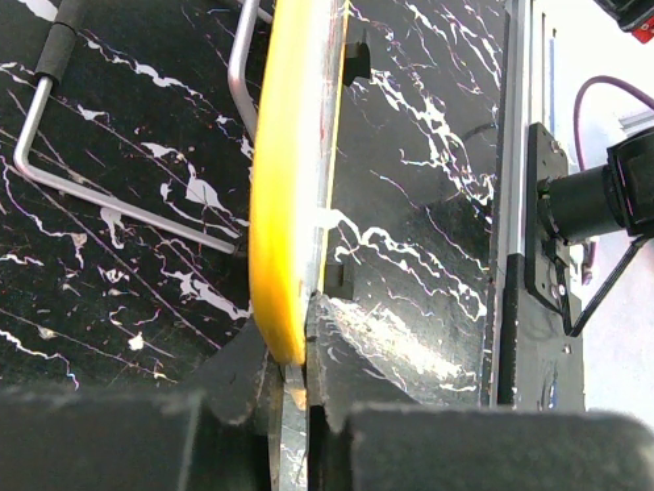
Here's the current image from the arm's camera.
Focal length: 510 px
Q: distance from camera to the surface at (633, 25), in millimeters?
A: Around 199 millimeters
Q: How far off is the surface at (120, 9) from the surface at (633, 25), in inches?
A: Around 8.8 inches
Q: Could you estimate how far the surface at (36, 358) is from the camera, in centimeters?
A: Around 18.5 centimeters
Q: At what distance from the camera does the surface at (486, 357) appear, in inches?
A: Around 15.9 inches
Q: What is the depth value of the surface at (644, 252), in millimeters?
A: Around 725 millimeters
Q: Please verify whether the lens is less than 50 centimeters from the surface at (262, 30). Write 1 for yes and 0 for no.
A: 1
